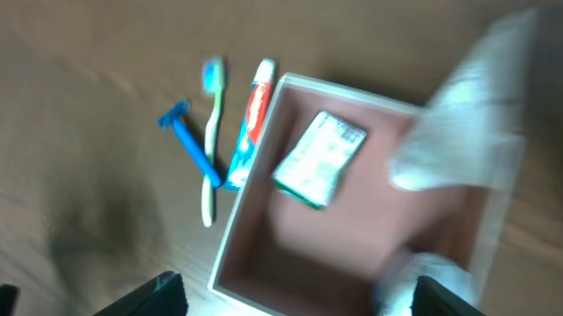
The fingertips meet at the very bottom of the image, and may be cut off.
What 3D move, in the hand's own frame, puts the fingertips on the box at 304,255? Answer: right by 1.0 cm / down by 14.6 cm / forward by 21.4 cm
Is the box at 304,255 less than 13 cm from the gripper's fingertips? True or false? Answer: false
